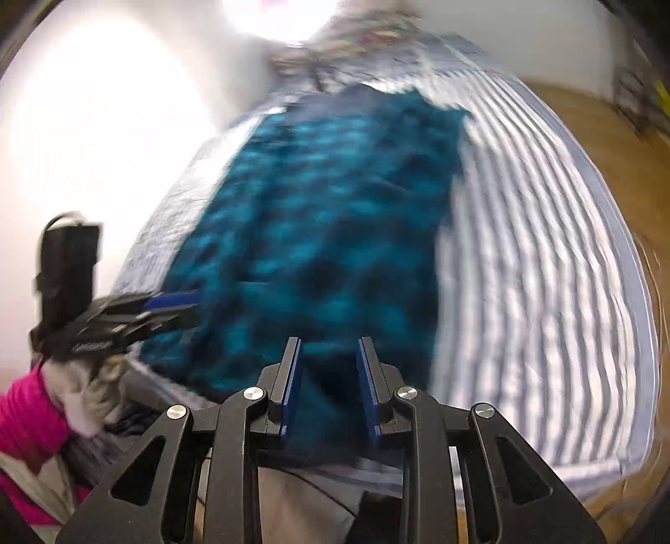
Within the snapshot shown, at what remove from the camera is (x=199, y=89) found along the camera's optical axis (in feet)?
2.265

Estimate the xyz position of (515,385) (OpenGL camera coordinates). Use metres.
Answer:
(0.153, -0.094, -0.159)

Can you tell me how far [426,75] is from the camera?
0.513 meters

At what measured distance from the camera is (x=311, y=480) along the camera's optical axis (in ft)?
0.564

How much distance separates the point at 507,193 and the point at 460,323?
0.181m

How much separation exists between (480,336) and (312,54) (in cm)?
131.4

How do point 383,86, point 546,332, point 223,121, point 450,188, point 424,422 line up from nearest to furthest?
point 424,422
point 546,332
point 450,188
point 383,86
point 223,121

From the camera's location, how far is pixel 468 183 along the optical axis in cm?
27.9

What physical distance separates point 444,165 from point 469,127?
0.467 feet

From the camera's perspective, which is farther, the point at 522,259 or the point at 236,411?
the point at 522,259

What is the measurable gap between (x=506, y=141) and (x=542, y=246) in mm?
207

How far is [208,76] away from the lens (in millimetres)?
705

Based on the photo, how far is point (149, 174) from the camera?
0.616m

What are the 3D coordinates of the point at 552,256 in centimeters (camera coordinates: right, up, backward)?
(23.0, 1.8, -19.5)

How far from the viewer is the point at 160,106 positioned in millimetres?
575

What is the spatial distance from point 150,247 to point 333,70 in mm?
920

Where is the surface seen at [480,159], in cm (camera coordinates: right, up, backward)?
(20.9, 16.1, -29.2)

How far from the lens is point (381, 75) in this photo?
59.2 centimetres

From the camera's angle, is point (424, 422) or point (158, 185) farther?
point (158, 185)

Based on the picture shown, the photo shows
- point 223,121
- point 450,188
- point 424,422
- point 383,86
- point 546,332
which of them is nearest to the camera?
point 424,422

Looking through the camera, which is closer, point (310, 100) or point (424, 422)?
point (424, 422)

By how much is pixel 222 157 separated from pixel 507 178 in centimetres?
64.6

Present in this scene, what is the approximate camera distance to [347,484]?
0.162m
